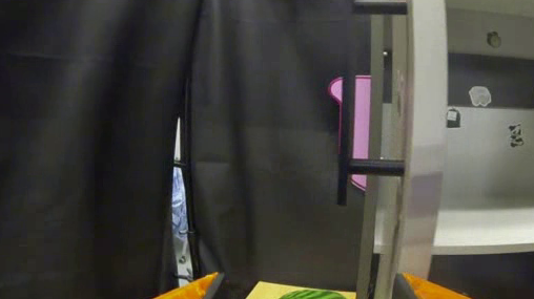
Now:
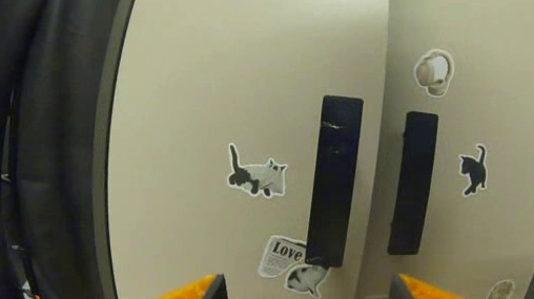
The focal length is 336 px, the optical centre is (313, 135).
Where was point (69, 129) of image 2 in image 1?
[247, 108]
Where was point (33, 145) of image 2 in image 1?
[205, 125]
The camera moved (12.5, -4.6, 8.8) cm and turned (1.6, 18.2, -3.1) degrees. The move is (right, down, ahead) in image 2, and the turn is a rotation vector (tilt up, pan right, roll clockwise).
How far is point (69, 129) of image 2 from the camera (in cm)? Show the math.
In image 1: (247, 108)
Lens distortion: too large to triangulate
Depth by eye ≈ 52.2 cm
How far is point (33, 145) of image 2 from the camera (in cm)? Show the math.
In image 1: (205, 125)
Lens distortion: too large to triangulate
Depth by eye ≈ 50.4 cm
